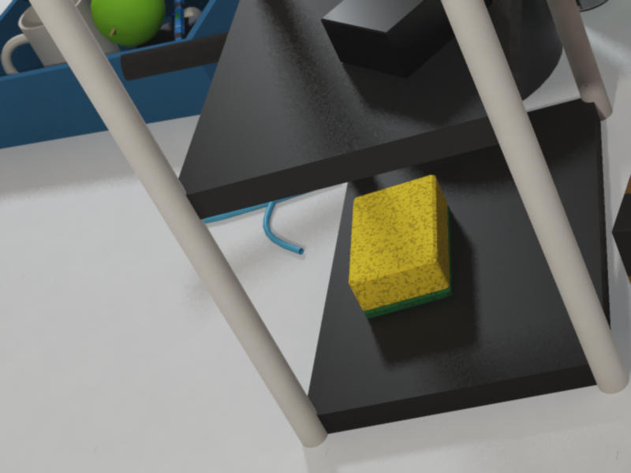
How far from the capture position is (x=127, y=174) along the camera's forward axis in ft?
3.859

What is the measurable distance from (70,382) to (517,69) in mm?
441

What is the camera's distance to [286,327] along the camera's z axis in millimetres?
919

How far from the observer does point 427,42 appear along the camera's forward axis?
2.333ft

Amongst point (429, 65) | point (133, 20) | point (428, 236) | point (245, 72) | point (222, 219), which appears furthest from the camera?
point (133, 20)

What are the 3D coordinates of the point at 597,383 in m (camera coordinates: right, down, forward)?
(0.161, 0.084, 0.755)

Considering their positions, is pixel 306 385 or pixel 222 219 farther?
pixel 222 219

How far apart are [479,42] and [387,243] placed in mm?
262

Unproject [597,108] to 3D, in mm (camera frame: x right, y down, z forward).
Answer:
(201, -91, 946)

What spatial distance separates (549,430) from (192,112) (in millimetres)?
564

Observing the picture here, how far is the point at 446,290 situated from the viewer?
0.842 metres

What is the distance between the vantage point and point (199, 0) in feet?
4.477

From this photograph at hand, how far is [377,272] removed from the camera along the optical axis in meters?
0.840

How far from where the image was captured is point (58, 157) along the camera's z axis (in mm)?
1256

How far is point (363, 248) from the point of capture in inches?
34.04

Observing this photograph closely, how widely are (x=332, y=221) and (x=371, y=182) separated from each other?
43mm

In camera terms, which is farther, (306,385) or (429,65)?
(306,385)

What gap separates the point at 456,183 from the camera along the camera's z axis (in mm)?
936

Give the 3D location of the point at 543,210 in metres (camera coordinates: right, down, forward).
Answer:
(0.116, -0.013, 0.674)

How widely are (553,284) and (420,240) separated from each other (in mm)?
89

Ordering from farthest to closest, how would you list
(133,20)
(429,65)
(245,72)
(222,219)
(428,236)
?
(133,20), (222,219), (428,236), (245,72), (429,65)

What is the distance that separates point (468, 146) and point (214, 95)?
0.185m

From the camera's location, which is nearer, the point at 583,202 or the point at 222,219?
the point at 583,202
